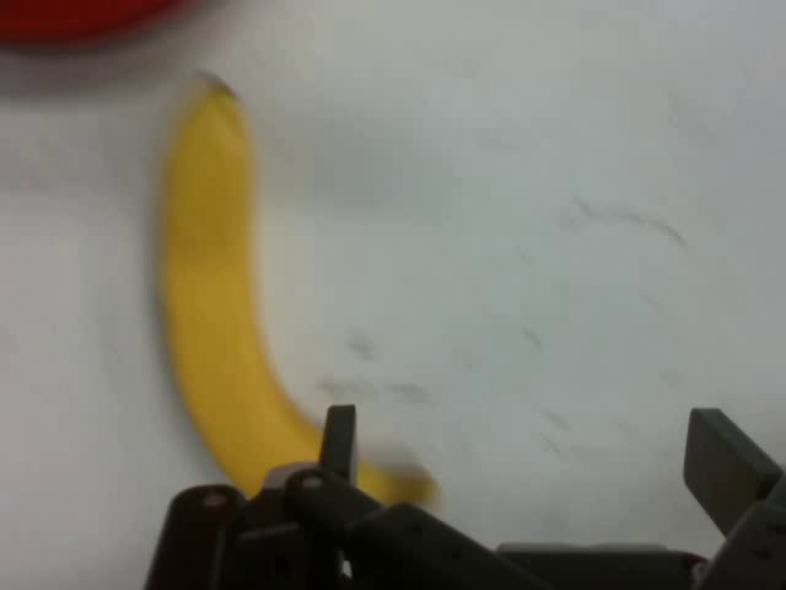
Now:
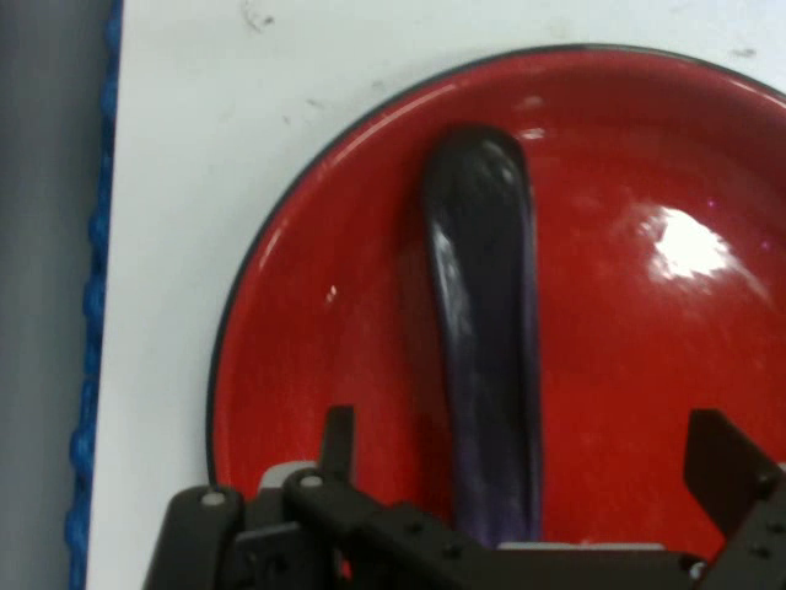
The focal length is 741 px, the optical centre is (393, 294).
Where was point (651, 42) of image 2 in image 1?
out of view
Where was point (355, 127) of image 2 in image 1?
out of view
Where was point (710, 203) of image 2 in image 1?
out of view
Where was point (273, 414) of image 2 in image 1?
out of view
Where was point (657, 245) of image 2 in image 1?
out of view
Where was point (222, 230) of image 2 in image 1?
out of view
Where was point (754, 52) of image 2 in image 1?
out of view
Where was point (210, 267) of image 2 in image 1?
out of view
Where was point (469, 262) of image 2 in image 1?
out of view
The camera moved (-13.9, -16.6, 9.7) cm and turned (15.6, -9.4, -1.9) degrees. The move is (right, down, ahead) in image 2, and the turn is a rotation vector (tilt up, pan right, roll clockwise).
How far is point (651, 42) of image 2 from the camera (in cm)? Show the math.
Same point in image 1: out of view, so can't triangulate
Depth by eye ≈ 28.9 cm
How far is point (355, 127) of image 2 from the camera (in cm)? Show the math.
Same point in image 1: out of view, so can't triangulate
Depth by eye ≈ 26.6 cm
